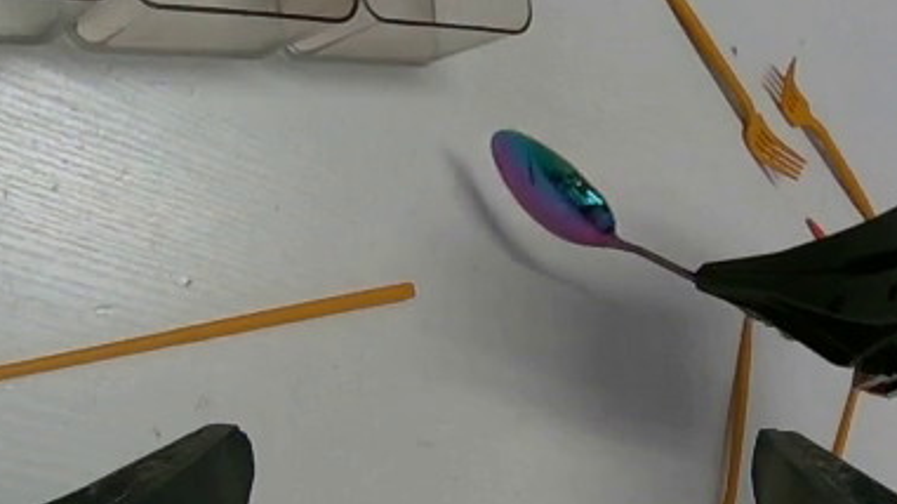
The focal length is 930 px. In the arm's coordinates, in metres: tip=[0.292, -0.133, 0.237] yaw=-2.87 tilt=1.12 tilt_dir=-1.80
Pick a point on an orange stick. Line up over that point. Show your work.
Orange stick: at (403, 290)
Spot straight below the gripper: (56, 405)
Offset right in the picture ~ 0.136 m
Offset up in the picture ~ 0.046 m
Picture right, in the arm's axes = (cos(yaw), sin(yaw)) = (cos(-2.87), sin(-2.87)) = (-0.963, -0.268)
Picture up, in the arm's axes = (-sin(yaw), cos(yaw)) = (0.268, -0.963)
Move = offset right * picture right + offset up * picture up = 0.136 * (-0.963, -0.268) + 0.046 * (0.268, -0.963) = (-0.119, -0.081) m
New position = tip + move = (0.292, -0.133) + (-0.119, -0.081) = (0.173, -0.214) m
Distance to move = sqrt((-0.119)**2 + (-0.081)**2) = 0.144 m
Lined up already (within 0.02 m)? 0.144 >= 0.02, so no
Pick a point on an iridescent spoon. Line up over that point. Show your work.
Iridescent spoon: at (540, 177)
Spot straight below the gripper: (56, 405)
Offset right in the picture ~ 0.176 m
Offset up in the picture ~ 0.094 m
Picture right, in the arm's axes = (cos(yaw), sin(yaw)) = (cos(-2.87), sin(-2.87)) = (-0.963, -0.268)
Picture up, in the arm's axes = (-sin(yaw), cos(yaw)) = (0.268, -0.963)
Move = offset right * picture right + offset up * picture up = 0.176 * (-0.963, -0.268) + 0.094 * (0.268, -0.963) = (-0.144, -0.138) m
New position = tip + move = (0.292, -0.133) + (-0.144, -0.138) = (0.148, -0.271) m
Distance to move = sqrt((-0.144)**2 + (-0.138)**2) = 0.199 m
Lined up already (within 0.02 m)? 0.199 >= 0.02, so no
